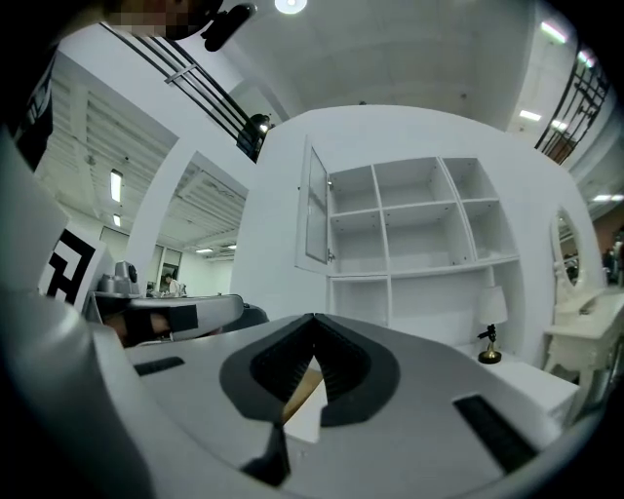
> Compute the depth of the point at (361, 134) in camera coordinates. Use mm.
approximately 1215 millimetres
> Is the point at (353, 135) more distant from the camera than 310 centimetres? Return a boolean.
false
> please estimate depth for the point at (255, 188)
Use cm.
approximately 164.6 centimetres
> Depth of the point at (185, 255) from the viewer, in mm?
approximately 4734 millimetres
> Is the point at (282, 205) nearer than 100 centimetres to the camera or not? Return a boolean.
false
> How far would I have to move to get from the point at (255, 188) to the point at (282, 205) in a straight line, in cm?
approximately 58.6 centimetres
